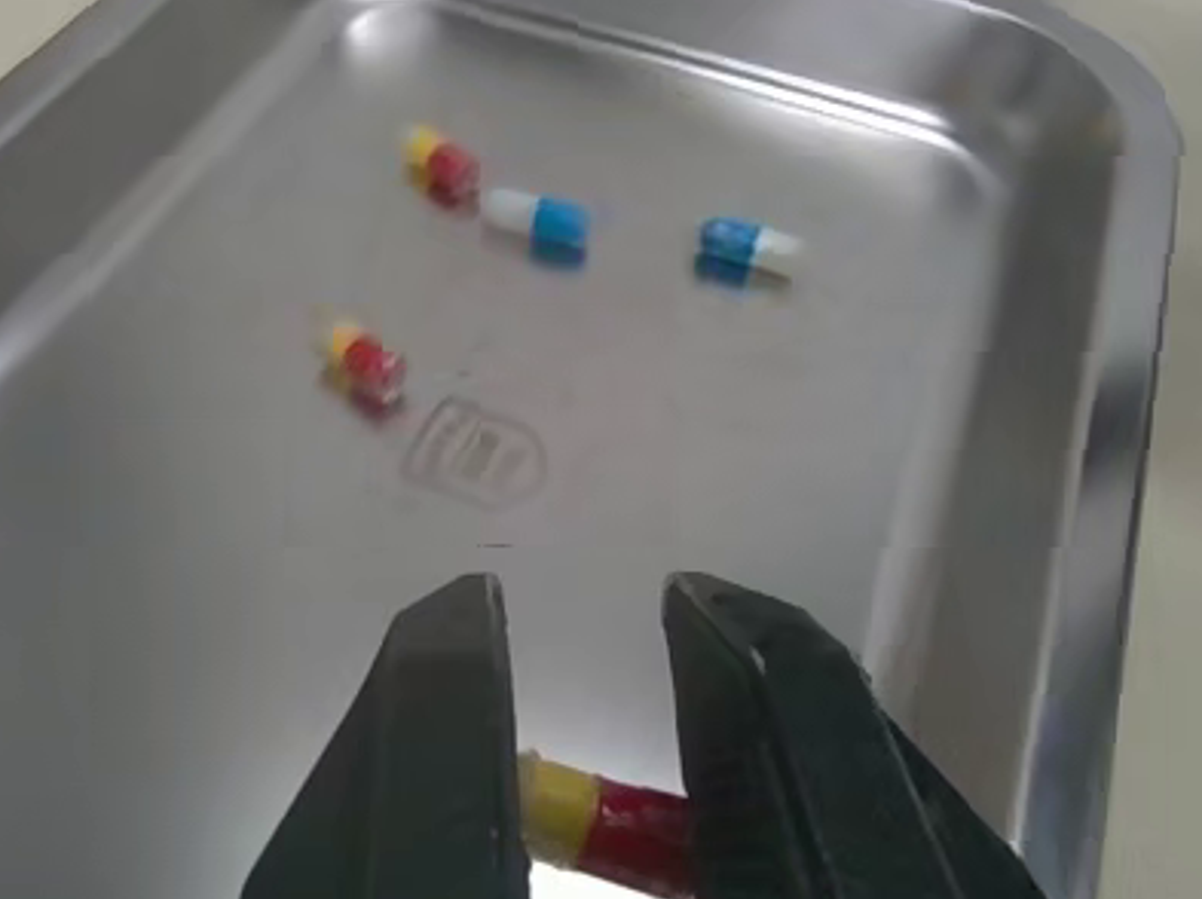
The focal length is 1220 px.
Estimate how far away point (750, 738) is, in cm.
7.6
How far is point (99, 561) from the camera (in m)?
0.192
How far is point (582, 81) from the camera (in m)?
0.281
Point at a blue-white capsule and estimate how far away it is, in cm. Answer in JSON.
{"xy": [735, 252], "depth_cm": 24.1}
